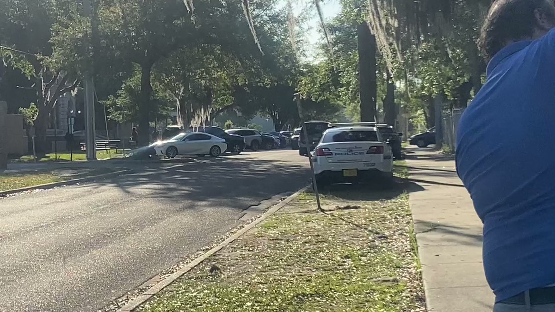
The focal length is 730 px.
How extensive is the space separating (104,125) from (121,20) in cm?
3677

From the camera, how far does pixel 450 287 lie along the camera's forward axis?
6.53 meters

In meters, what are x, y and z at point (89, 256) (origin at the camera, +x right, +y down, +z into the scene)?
(-2.37, 1.27, 9.22)

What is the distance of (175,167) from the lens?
2645 centimetres

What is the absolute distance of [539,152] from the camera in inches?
93.2

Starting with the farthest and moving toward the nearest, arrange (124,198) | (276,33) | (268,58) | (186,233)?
1. (268,58)
2. (124,198)
3. (276,33)
4. (186,233)

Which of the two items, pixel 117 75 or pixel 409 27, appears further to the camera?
pixel 117 75

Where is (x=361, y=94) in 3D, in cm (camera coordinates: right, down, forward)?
(254, -188, 2216)

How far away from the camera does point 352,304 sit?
20.4ft

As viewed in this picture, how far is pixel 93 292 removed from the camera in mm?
7363

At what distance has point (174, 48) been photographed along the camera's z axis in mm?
32125

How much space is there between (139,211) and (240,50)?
18550mm

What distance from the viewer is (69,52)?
31.5 meters

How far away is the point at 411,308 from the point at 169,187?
41.7 feet

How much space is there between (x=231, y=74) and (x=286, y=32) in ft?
93.9

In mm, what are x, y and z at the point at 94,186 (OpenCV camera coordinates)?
(-4850, 809, 19391)

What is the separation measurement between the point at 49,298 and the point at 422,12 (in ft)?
17.4

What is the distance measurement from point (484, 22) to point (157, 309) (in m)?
4.49

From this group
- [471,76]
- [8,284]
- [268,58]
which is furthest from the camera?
[268,58]

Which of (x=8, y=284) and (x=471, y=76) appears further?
(x=471, y=76)

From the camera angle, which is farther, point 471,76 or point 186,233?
point 471,76

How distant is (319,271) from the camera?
25.0ft

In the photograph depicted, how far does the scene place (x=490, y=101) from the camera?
8.32 feet
